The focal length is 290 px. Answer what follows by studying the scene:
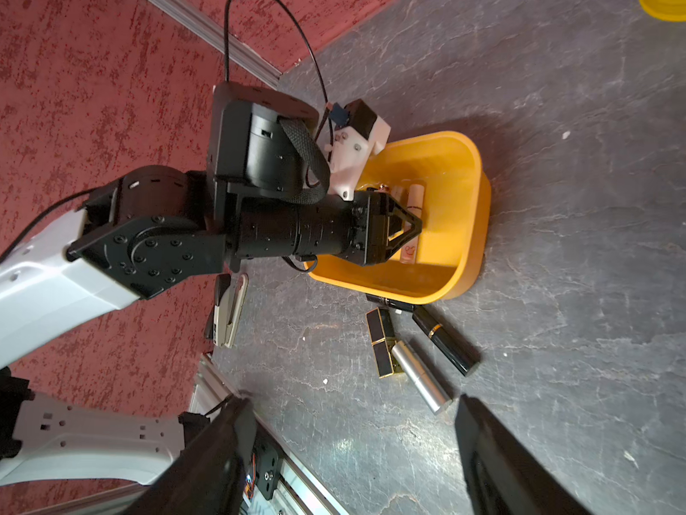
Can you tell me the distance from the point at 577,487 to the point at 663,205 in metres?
0.211

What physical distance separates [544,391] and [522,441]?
45mm

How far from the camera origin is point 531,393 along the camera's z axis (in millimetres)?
250

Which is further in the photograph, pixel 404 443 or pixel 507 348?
pixel 404 443

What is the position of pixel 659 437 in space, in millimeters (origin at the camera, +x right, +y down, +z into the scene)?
(218, 115, 194)

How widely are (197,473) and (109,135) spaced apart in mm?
748

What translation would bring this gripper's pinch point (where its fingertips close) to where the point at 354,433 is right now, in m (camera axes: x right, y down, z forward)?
(0.012, 0.162, 0.280)

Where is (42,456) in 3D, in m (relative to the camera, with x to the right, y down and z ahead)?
(-0.278, 0.172, 0.278)

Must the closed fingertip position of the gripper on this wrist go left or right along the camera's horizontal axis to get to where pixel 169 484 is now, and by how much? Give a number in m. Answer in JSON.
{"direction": "left", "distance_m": 0.041}

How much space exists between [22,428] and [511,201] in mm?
507

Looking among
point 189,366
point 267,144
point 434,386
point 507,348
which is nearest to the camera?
point 267,144

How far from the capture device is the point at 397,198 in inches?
14.68

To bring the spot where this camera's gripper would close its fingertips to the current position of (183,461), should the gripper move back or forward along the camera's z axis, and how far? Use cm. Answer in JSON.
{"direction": "back", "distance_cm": 2.5}

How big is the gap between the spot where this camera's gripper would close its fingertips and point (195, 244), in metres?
0.160

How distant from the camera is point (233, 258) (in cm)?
23.5

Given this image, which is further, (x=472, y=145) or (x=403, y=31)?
(x=403, y=31)

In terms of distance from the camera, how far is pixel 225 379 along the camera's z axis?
25.65 inches

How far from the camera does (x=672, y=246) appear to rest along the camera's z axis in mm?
206

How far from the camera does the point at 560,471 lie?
0.228 meters

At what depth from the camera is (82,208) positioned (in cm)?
21.4

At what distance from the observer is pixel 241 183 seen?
0.207 m

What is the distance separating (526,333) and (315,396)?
30.4 centimetres

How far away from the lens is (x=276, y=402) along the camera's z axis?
1.650 feet

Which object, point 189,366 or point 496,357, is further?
point 189,366

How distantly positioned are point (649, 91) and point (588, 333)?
193mm

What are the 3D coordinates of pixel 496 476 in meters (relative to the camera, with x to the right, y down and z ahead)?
(0.039, 0.052, 0.073)

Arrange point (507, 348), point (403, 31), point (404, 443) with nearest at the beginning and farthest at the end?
1. point (507, 348)
2. point (404, 443)
3. point (403, 31)
